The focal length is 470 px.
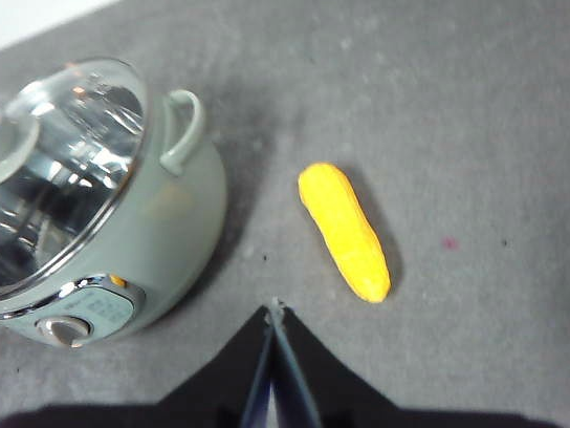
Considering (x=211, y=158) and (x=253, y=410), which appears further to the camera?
(x=211, y=158)

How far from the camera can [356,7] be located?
0.538 meters

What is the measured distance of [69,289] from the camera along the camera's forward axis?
350 millimetres

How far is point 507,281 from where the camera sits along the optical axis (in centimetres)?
33.3

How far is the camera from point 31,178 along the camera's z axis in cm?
46.2

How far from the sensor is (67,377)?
466 millimetres

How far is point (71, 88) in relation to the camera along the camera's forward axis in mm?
444

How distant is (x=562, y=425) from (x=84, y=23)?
0.889 m

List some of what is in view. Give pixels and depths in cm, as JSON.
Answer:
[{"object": "pot", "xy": [181, 211], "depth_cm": 39.1}]

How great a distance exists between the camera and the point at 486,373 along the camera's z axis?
0.311 m

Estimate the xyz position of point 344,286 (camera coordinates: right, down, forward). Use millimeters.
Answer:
(48, 60, 385)

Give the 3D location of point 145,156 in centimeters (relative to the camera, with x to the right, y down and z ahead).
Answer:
(-10.6, -4.3, 35.7)

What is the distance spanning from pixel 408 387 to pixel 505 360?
6.6cm

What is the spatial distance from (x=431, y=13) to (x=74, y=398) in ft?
1.694

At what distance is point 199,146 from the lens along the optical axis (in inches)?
16.35

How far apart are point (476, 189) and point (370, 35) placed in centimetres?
22.3

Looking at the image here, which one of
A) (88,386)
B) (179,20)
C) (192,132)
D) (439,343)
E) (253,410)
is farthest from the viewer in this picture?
(179,20)

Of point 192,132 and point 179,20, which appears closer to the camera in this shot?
point 192,132
